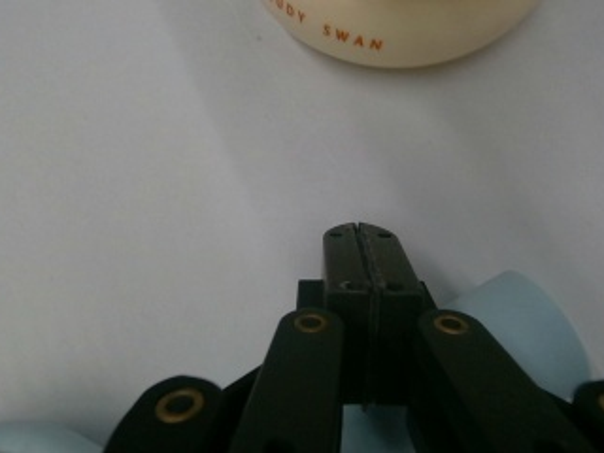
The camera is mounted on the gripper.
the depth at the spot at (0, 244)?
13.1 cm
Based on this photo, what's the distance between the spot at (246, 319) and the spot at (567, 123)?
11.4 cm
Please compute the straight-line distance between the spot at (0, 244) and the spot at (435, 272).
13.3 cm
Could you estimate how far the spot at (435, 272) is from the camera?
11.5 cm
